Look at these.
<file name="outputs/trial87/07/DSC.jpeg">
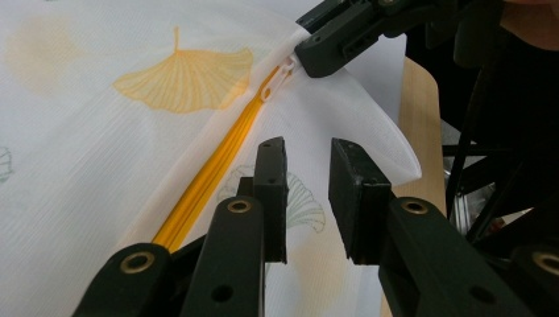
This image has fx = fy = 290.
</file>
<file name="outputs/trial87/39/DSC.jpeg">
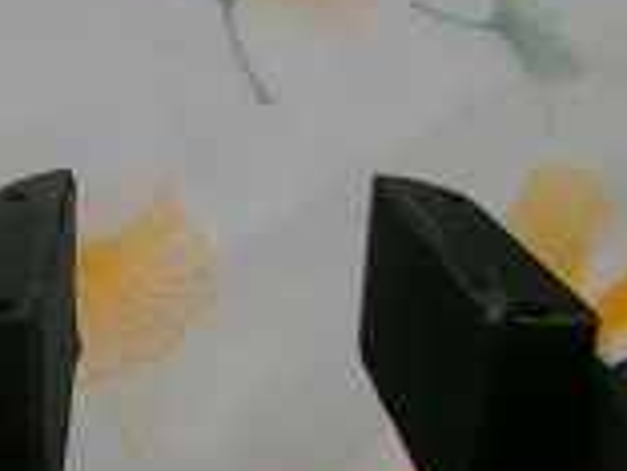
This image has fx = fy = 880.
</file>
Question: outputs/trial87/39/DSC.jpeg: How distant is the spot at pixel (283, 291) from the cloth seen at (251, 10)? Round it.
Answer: 8 cm.

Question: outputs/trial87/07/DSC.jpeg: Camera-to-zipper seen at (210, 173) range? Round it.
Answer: 12 cm.

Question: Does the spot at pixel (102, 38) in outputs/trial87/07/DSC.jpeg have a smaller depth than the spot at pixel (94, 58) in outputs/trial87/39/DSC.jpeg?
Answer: Yes.

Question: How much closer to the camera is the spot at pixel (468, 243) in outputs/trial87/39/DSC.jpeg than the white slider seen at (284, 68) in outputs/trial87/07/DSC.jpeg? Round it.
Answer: 7 cm.

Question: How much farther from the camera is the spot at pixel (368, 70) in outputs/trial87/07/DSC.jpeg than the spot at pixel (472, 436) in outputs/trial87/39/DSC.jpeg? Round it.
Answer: 19 cm.

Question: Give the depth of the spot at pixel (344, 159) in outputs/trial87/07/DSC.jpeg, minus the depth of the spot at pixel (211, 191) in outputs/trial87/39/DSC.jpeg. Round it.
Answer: -12 cm.

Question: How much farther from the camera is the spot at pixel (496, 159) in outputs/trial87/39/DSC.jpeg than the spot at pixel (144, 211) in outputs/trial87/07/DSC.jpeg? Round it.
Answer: 16 cm.

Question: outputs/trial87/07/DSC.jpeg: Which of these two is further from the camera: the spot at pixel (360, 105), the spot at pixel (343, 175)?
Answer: The spot at pixel (360, 105).

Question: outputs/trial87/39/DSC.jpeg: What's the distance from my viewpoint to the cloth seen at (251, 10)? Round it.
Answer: 23 cm.

